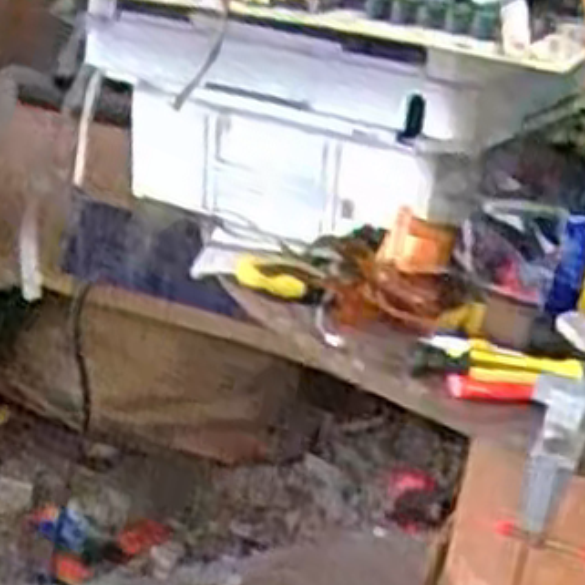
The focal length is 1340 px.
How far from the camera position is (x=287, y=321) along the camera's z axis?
80.4cm

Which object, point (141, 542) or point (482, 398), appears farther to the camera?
point (141, 542)

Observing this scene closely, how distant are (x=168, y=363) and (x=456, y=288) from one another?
1.981ft

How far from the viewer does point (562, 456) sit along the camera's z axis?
25.48 inches

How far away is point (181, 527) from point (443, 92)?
2.570 feet

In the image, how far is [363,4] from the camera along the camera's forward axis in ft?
2.371

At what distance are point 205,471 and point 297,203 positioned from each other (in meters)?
0.738

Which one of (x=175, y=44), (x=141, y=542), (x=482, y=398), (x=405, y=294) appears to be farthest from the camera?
(x=141, y=542)

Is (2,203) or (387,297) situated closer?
(387,297)

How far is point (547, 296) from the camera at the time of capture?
2.517 feet

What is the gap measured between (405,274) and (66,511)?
728mm

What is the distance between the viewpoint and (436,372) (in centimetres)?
71.7

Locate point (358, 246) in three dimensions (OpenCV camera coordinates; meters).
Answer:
(0.040, -0.028, 0.824)

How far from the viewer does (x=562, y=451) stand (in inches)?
25.47

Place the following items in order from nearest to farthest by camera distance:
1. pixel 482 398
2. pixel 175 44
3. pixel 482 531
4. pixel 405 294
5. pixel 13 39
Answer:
pixel 482 398
pixel 405 294
pixel 175 44
pixel 482 531
pixel 13 39

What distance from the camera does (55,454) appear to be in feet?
5.220

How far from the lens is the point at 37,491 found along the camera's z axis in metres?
1.443

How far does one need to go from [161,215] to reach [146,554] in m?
0.354

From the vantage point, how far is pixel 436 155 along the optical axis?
2.644 feet

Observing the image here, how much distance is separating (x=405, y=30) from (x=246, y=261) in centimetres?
17.8

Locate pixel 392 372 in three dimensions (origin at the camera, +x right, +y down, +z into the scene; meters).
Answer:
(0.054, 0.043, 0.720)

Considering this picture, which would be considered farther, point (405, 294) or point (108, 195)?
point (108, 195)

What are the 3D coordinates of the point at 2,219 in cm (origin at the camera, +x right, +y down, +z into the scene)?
(-28.8, -7.3, 133.3)
